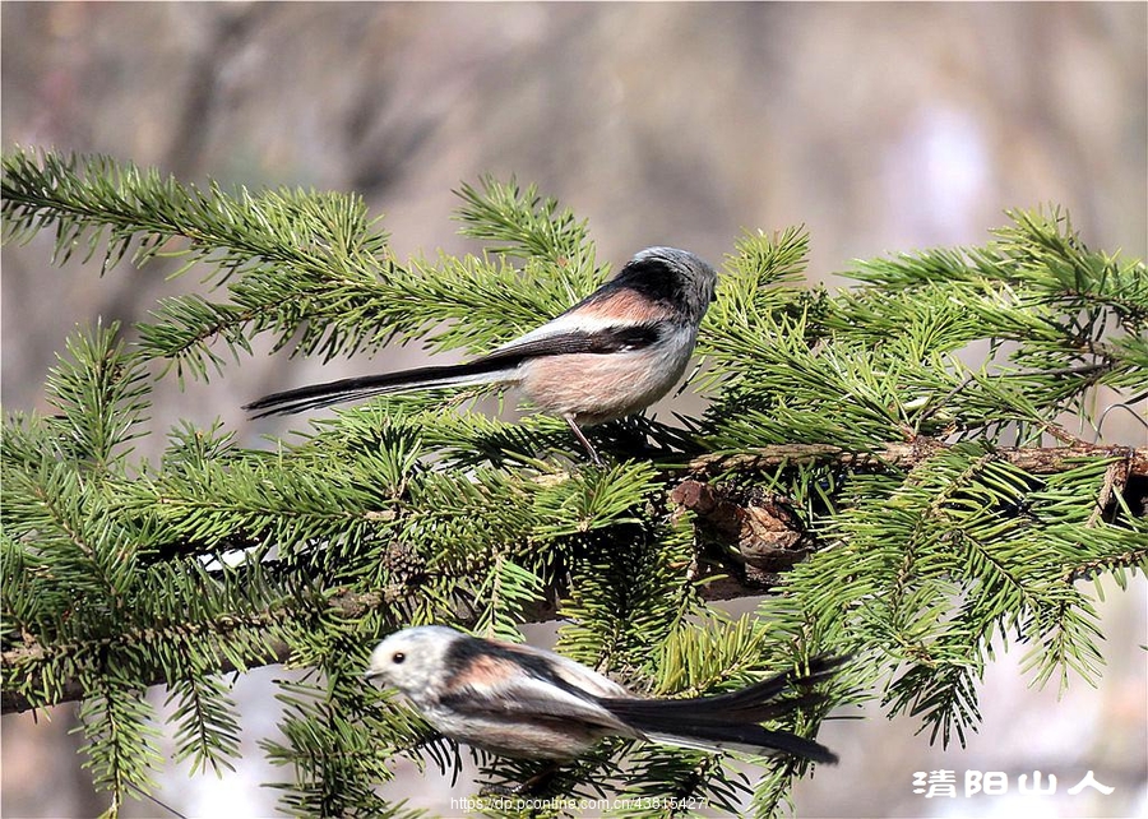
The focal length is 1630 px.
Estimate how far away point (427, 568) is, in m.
0.44
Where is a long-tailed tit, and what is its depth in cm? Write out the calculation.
Location: (574, 702)
Endpoints: (367, 675), (834, 755)
Size in pixels = sqrt((834 - 367)^2 + (755 - 675)^2) = 474 px
Actual size: about 11.6 cm
Distance = focal length * actual size / size in pixels = 1630 * 11.6 / 474 = 39.9 cm
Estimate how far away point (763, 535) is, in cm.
47.0
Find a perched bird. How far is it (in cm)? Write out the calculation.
Location: (569, 351)
Endpoints: (255, 416), (711, 301)
Size in pixels = sqrt((711 - 255)^2 + (416 - 301)^2) = 470 px
Actual size: about 15.2 cm
Distance = focal length * actual size / size in pixels = 1630 * 15.2 / 470 = 52.7 cm
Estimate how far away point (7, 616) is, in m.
0.41
